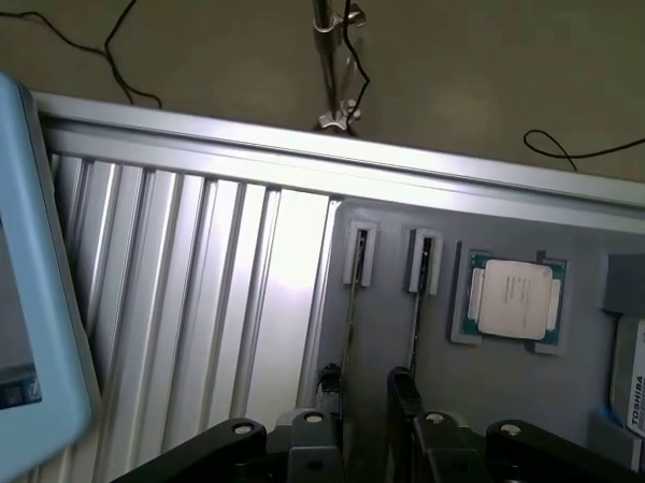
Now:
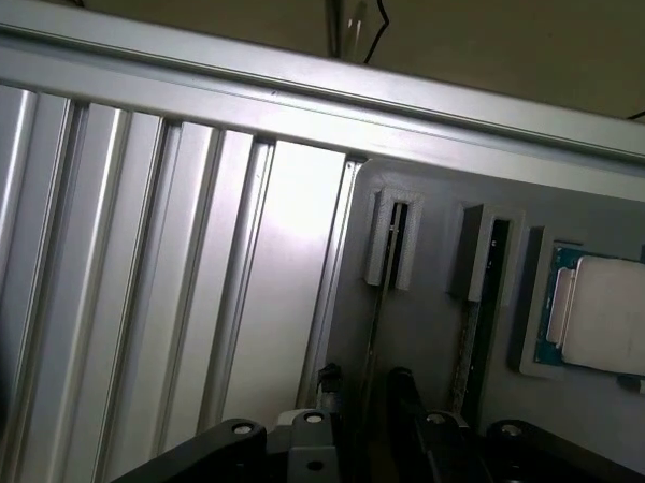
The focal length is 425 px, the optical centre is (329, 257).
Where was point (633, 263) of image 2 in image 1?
[523, 263]
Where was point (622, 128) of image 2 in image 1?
[514, 169]
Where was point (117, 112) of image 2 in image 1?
[173, 175]
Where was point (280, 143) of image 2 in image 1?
[283, 190]
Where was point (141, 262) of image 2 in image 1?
[192, 277]
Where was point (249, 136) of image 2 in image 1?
[263, 187]
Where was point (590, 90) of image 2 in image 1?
[571, 107]
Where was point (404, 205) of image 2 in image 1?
[364, 231]
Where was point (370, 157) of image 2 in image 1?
[345, 197]
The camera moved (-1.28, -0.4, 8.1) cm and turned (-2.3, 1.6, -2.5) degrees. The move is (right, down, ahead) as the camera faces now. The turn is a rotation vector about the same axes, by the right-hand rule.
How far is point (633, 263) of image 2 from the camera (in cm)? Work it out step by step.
In image 1: (523, 263)
Lens distortion: small
With the camera's turn undone = (523, 263) rotated by (2.3, -1.6, 2.5) degrees = (509, 254)
Disparity in x = 509 - 633 = -124 px
Pixels from centre = 509 - 329 = 180 px
Depth = (focal length · move right - pixels from centre · move ahead) / disparity = (425 · (-1.28) - 180 · 8.1) / (-124) = (-544 - 1458) / (-124) = -2002 / (-124) = 16.1 cm
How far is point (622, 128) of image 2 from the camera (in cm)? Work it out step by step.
In image 1: (514, 169)
Lens distortion: small
With the camera's turn undone = (514, 169) rotated by (2.3, -1.6, 2.5) degrees = (506, 160)
Disparity in x = 506 - 622 = -116 px
Pixels from centre = 506 - 329 = 177 px
Depth = (focal length · move right - pixels from centre · move ahead) / disparity = (425 · (-1.28) - 177 · 8.1) / (-116) = (-544 - 1433.7) / (-116) = -1977.7 / (-116) = 17.0 cm
